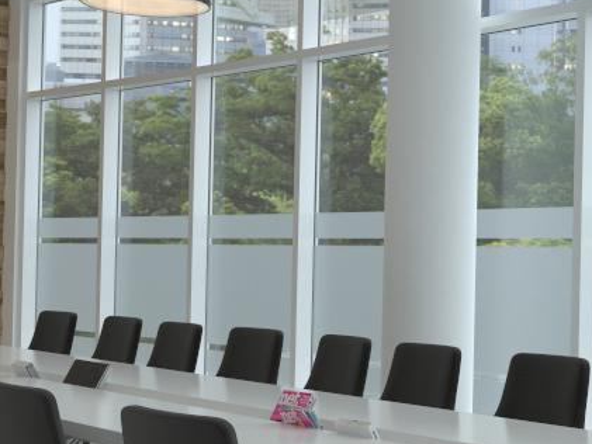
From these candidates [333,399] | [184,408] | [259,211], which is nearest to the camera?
[184,408]

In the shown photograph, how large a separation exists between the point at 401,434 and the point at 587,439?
70 cm

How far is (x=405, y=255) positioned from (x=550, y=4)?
6.82 feet

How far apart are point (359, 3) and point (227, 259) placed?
2.82 meters

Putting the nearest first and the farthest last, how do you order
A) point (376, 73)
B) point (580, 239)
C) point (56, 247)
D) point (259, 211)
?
point (580, 239) → point (376, 73) → point (259, 211) → point (56, 247)

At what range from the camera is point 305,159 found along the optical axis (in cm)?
1085

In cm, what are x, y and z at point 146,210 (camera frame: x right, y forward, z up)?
(-149, 1293, 12)

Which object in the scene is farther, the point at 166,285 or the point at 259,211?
the point at 166,285

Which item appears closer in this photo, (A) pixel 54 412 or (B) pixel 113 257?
(A) pixel 54 412

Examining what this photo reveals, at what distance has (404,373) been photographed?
6.34m

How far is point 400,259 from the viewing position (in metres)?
8.61

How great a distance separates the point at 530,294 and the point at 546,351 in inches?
17.2

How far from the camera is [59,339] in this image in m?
9.33

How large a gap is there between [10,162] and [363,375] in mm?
8753

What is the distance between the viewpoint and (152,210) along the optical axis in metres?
12.9

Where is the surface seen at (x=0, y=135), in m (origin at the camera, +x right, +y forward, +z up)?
(-3.28, 14.60, 0.96)

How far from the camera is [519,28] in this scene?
29.6 feet

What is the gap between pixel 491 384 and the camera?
911 cm

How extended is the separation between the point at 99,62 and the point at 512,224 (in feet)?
20.3

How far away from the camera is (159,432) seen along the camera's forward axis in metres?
3.36

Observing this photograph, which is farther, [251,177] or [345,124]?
[251,177]

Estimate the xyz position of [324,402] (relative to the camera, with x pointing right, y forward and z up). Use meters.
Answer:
(0.13, 5.67, -0.82)

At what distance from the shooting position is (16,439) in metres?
4.02
